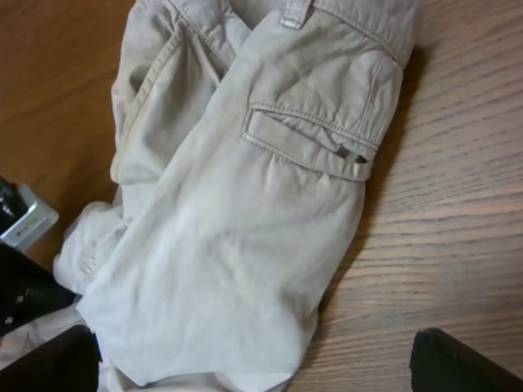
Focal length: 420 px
In the wrist camera, up or down from the end effector centerline, how far is the cloth at pixel (259, 83)? (Unit: meters)
=> 0.033 up
Report the depth value at the cloth at pixel (259, 83). (Unit: meters)
=> 0.222
